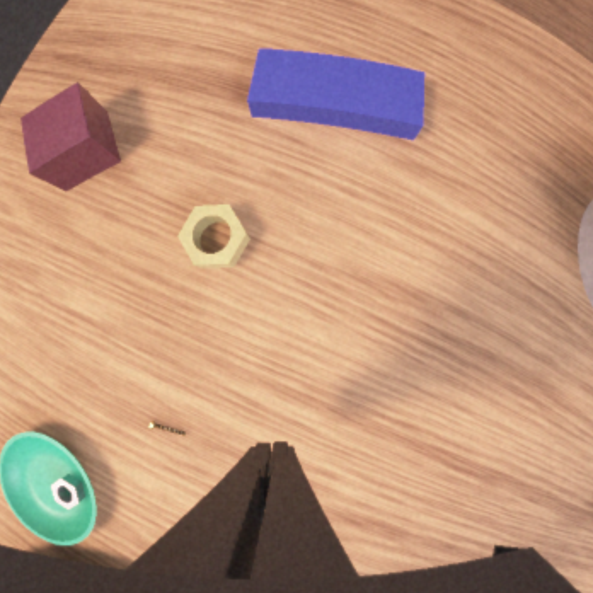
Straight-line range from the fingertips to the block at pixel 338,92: 19.2 centimeters.
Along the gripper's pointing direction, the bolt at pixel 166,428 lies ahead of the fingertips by 6.0 centimeters.
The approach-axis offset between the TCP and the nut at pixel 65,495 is 5.9 centimeters.
